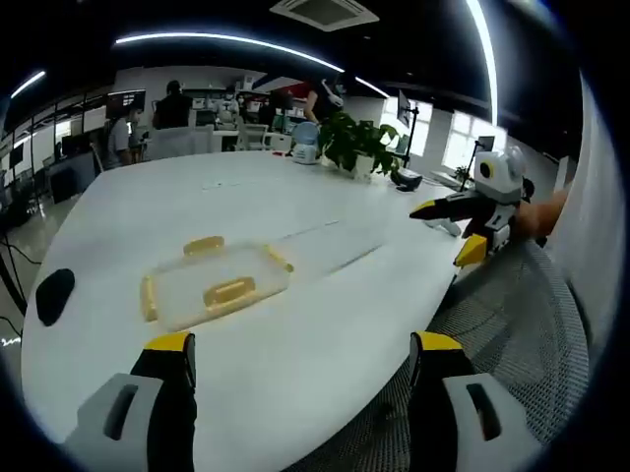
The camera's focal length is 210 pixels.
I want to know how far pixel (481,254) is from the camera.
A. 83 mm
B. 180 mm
B.

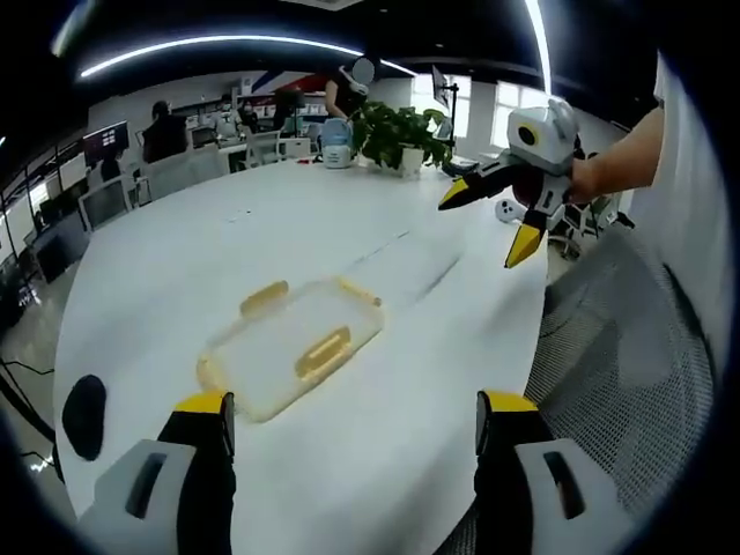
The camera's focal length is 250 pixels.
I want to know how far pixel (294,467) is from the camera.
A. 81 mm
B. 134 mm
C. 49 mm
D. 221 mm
B.

